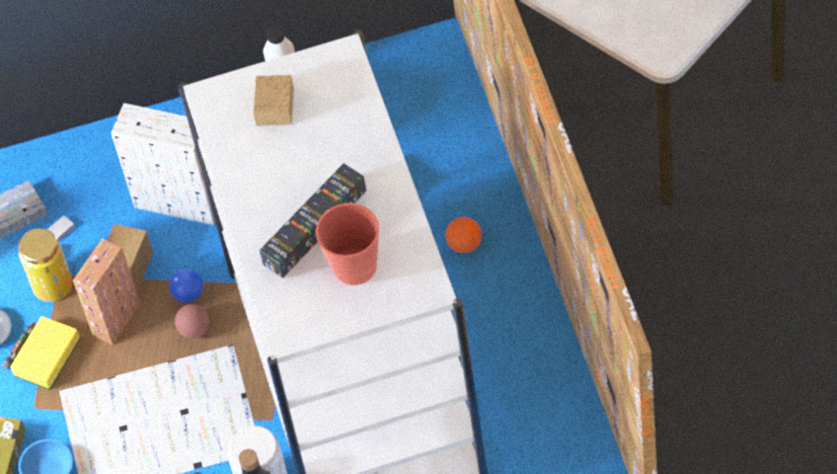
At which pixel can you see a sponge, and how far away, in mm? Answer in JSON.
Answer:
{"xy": [45, 353], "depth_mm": 4938}

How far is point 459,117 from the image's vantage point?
5157mm

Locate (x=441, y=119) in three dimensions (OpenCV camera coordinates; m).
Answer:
(0.040, -0.203, 5.157)

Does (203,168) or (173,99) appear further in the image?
(173,99)

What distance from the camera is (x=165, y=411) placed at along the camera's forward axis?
16.059 ft

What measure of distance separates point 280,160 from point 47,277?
26.20 inches

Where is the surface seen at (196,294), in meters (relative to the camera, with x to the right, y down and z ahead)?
(-0.371, 0.097, 4.973)

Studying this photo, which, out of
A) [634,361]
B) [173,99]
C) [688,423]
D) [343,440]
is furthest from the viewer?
[688,423]

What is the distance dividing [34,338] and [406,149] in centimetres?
71.9

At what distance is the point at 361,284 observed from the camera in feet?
14.236

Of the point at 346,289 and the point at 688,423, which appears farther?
the point at 688,423

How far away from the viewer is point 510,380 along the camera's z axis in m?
4.868

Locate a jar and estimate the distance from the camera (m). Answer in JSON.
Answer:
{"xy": [44, 265], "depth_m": 4.930}

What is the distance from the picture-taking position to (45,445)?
4862 millimetres

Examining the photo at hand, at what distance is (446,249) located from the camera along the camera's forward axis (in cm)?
501.5

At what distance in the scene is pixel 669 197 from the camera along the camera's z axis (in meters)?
6.031

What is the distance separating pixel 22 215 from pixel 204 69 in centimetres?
49.0

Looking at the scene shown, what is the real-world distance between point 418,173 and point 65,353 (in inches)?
26.69

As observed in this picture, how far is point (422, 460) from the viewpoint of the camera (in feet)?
15.702
